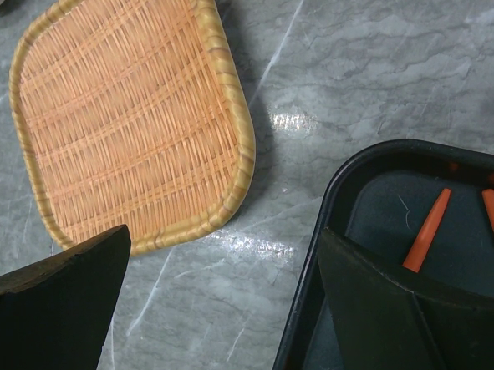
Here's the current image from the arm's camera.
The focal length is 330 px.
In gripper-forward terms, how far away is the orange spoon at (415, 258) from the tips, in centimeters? 0.5 cm
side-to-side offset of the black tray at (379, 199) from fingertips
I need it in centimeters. 8.8 cm to the right
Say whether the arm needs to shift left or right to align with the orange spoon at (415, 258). Right
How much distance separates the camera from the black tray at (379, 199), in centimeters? 18.6 cm
